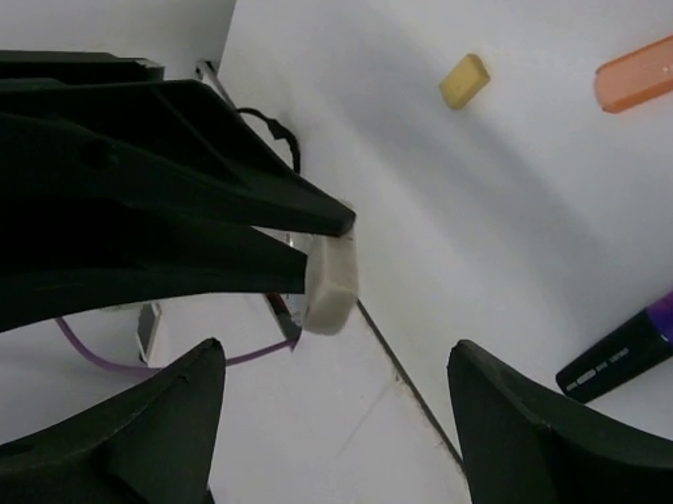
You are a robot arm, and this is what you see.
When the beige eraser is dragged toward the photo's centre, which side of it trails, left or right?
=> Right
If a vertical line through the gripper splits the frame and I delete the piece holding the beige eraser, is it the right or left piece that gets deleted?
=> Right
